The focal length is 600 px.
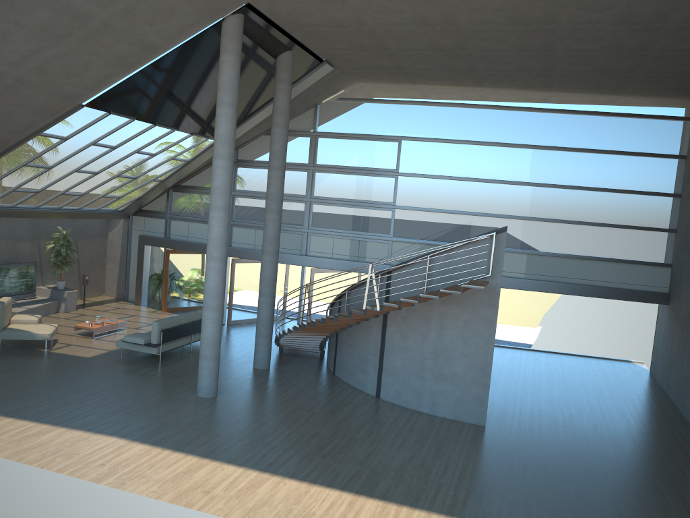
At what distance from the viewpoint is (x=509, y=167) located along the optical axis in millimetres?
15726

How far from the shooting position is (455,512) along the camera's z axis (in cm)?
757

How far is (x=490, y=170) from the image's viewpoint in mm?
15808

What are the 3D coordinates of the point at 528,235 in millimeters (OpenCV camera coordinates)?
(4857, -615, 15806)

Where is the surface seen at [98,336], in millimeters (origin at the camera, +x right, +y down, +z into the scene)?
(-6112, 1931, 14830)

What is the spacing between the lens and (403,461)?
8.97 metres

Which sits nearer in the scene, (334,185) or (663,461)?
(663,461)

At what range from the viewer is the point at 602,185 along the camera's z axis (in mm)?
15456

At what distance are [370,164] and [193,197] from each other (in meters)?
5.85

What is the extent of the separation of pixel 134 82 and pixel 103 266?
34.4 ft

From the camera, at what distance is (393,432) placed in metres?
10.2

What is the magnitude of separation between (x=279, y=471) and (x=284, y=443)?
97 centimetres

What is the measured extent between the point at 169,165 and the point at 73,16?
7964 millimetres

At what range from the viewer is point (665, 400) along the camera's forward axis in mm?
13609

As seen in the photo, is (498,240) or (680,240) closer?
(498,240)

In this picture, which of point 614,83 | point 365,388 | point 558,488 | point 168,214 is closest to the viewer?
point 558,488

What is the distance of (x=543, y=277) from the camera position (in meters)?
15.8

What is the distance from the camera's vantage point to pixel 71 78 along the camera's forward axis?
34.5ft

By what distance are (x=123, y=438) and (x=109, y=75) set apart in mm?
6423

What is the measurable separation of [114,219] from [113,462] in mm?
13611

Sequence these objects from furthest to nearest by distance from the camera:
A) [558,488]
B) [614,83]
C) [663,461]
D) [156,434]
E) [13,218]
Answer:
[13,218]
[614,83]
[663,461]
[156,434]
[558,488]

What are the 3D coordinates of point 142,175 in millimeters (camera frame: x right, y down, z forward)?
(-5623, -2311, 16593)

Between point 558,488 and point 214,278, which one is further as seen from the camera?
point 214,278
